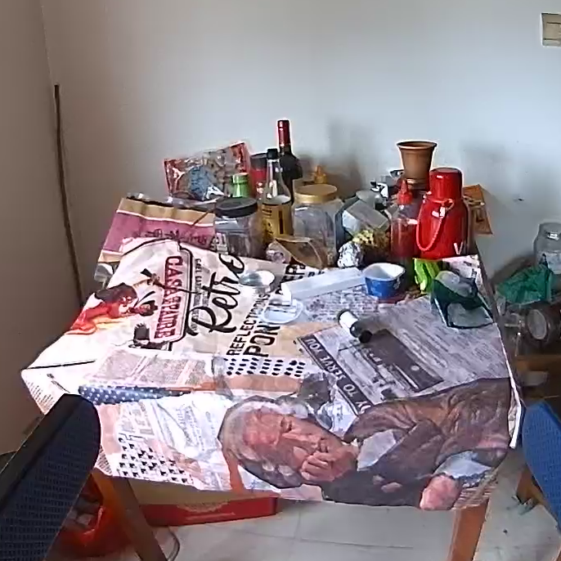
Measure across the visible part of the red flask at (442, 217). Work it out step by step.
True size ≈ 17.5 cm
Edges: (442, 168), (442, 258)
Size in pixels = 258 - 168 = 90 px
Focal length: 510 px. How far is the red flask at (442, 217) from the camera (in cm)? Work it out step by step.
Depth = focal length · true size / size in pixels = 510 · 17.5 / 90 = 99.2 cm
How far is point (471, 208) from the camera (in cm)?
111.3
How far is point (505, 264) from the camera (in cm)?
132.9
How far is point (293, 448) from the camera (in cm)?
67.9
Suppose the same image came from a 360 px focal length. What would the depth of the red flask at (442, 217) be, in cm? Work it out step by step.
Depth = focal length · true size / size in pixels = 360 · 17.5 / 90 = 70.0 cm
